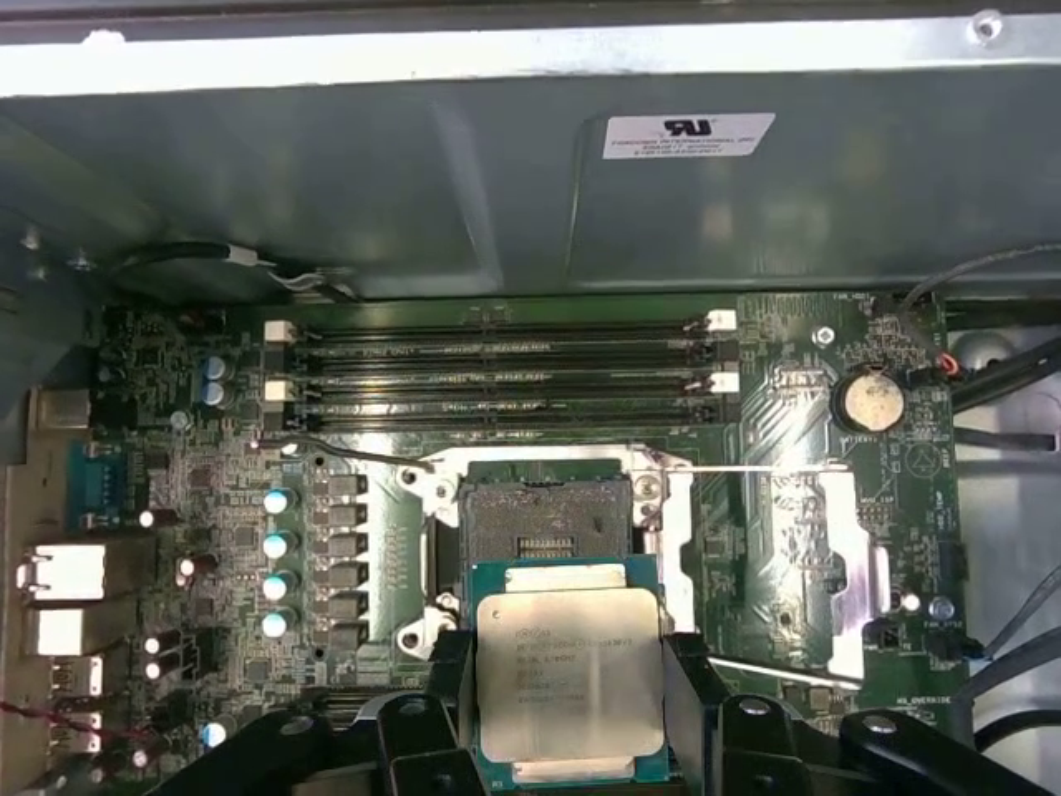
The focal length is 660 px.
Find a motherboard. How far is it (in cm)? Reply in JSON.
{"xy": [753, 440], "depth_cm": 22.8}
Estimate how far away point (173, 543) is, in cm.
23.0
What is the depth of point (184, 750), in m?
0.223
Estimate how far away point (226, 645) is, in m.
0.227
